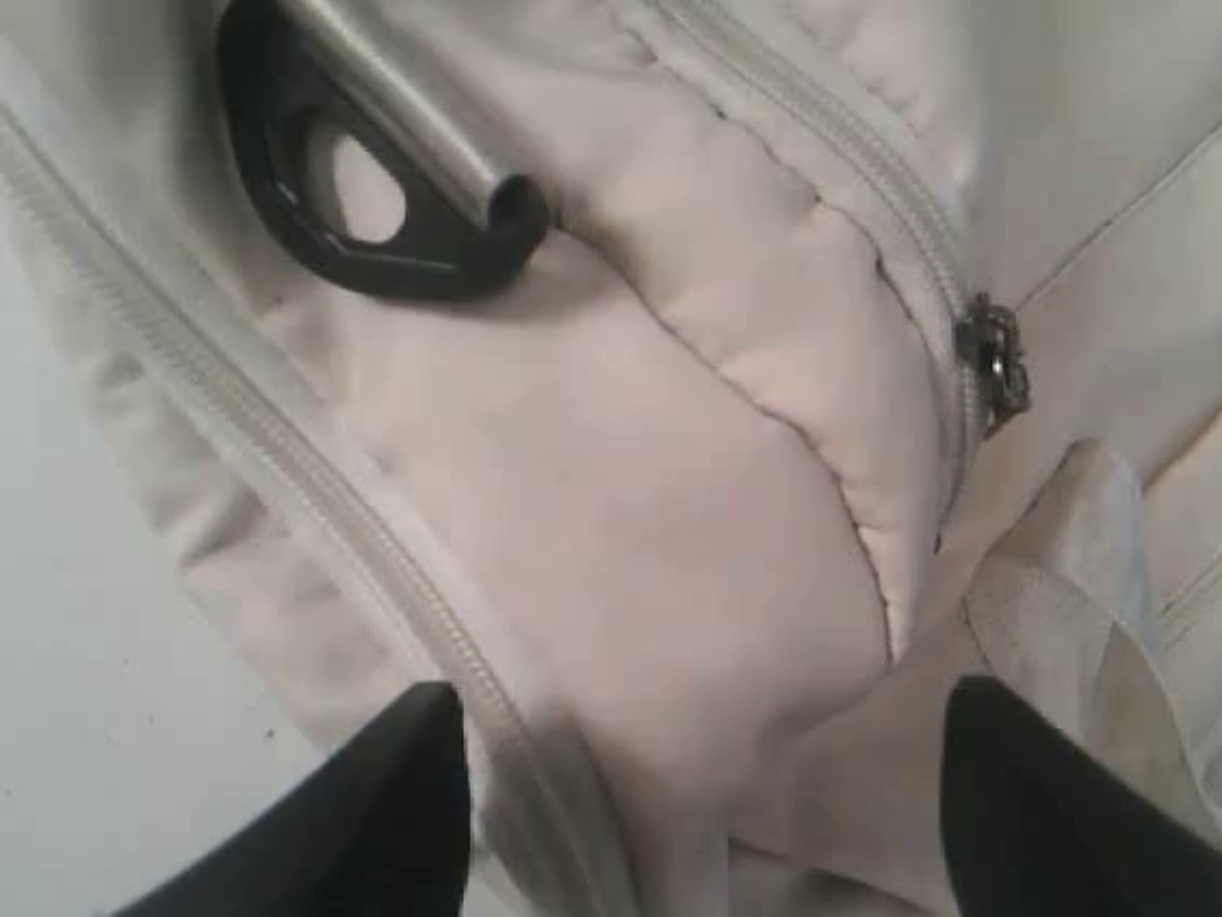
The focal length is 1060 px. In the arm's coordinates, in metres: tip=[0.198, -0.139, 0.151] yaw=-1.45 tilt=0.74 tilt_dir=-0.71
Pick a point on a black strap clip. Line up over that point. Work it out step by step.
Black strap clip: at (367, 196)
Spot straight below the gripper: (619, 737)
Error right in the image ~ -0.031 m
Error up in the image ~ 0.069 m
Image right, in the arm's axes = (cos(yaw), sin(yaw)) = (cos(-1.45), sin(-1.45)) = (0.121, -0.993)
Image up, in the arm's axes = (-sin(yaw), cos(yaw)) = (0.993, 0.121)
Move = error right * image right + error up * image up = -0.031 * (0.121, -0.993) + 0.069 * (0.993, 0.121) = (0.065, 0.039) m
Goal = tip + move = (0.198, -0.139) + (0.065, 0.039) = (0.263, -0.100) m
Length of the move = sqrt(0.065**2 + 0.039**2) = 0.076 m
Lined up before the move (within 0.02 m)? 0.076 >= 0.02, so no
